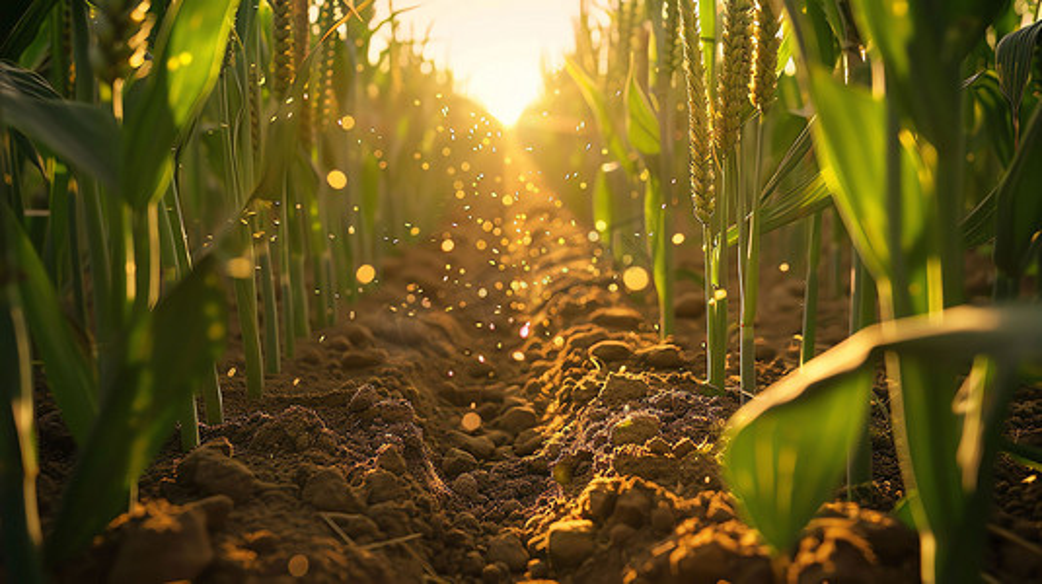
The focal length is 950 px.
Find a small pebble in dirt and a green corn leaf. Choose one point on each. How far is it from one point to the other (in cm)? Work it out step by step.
Small pebble in dirt: at (217, 474), depth ≈ 56.3 cm
Green corn leaf: at (141, 403), depth ≈ 45.4 cm
Difference in the image plane ≈ 5.5 cm
Depth difference = 56.3 − 45.4 = 10.9 cm
Distance = √(difference in the image plane² + depth difference²) = √(5.5² + 10.9²) = 12.2 cm
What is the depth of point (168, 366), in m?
0.454
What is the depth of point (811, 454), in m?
0.441
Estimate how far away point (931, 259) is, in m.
0.452
